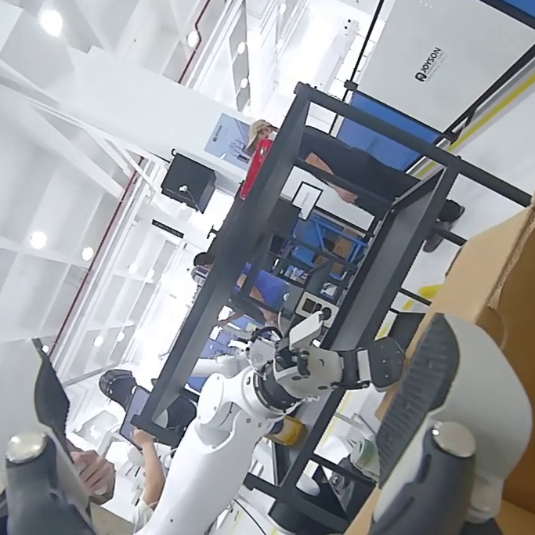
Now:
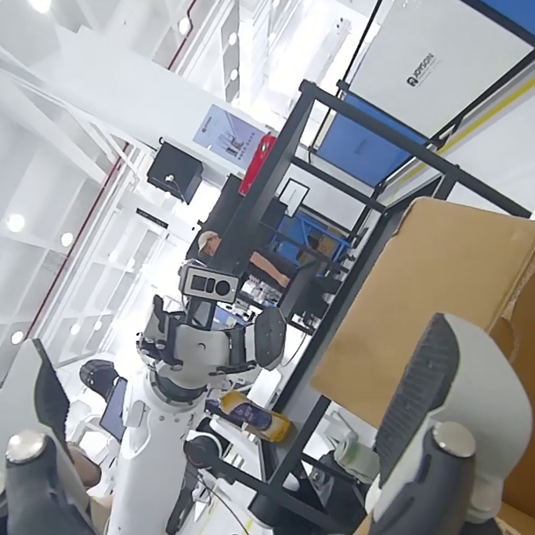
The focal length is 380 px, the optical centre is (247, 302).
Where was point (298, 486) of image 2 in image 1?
[318, 491]
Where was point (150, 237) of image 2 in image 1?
[168, 248]
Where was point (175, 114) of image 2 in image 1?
[186, 126]
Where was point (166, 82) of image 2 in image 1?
[177, 95]
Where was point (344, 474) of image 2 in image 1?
[363, 477]
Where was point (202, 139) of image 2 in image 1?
[213, 148]
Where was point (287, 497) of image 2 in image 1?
[304, 503]
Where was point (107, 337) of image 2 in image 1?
[130, 348]
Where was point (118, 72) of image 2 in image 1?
[129, 88]
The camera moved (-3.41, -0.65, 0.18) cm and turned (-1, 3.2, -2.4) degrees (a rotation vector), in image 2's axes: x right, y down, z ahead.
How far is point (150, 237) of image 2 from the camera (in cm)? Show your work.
Same point in image 1: (168, 248)
Lens distortion: small
Without the rotation = (168, 248) rotated by (1, -3.2, 2.4) degrees = (148, 237)
Parallax in x = 148 - 150 = -2 px, too small to triangulate
Depth by eye ≈ 579.0 cm
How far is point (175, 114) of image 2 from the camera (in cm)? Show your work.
Same point in image 1: (186, 126)
Lens distortion: small
Without the rotation = (186, 126) rotated by (1, -3.2, 2.4) degrees = (171, 113)
Parallax in x = 171 - 175 = -4 px, too small to triangulate
Depth by eye ≈ 369.6 cm
